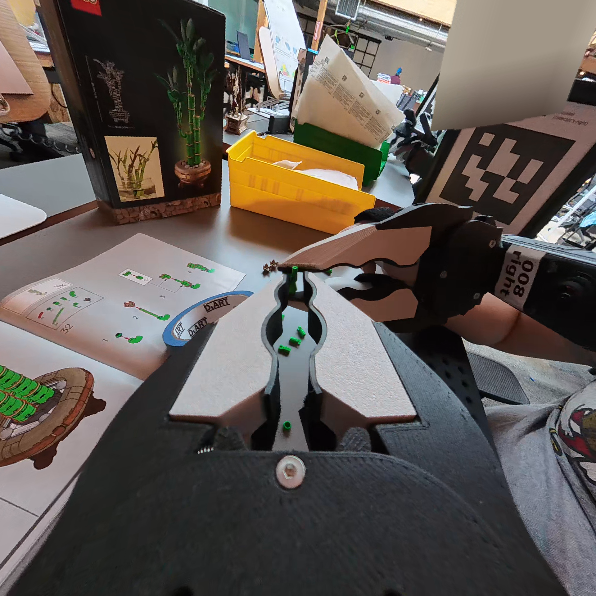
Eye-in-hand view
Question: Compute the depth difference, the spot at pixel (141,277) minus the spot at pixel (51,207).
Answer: -5.4 cm

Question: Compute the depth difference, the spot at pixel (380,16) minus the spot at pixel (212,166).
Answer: 449.9 cm

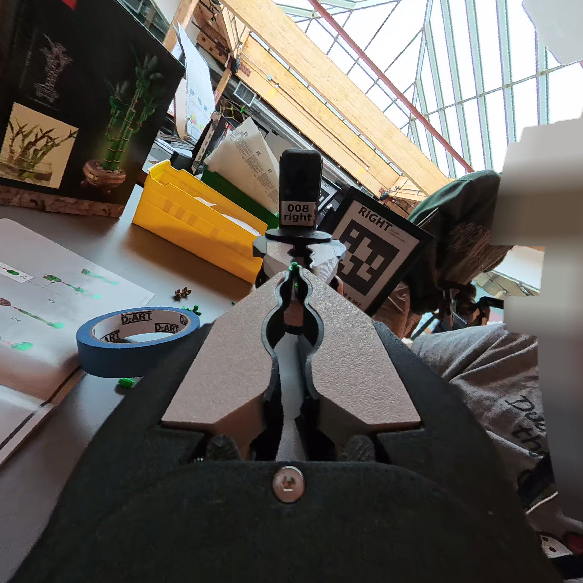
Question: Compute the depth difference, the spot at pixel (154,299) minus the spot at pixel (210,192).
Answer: -31.3 cm

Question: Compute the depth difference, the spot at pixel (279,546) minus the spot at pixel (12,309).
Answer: -19.0 cm

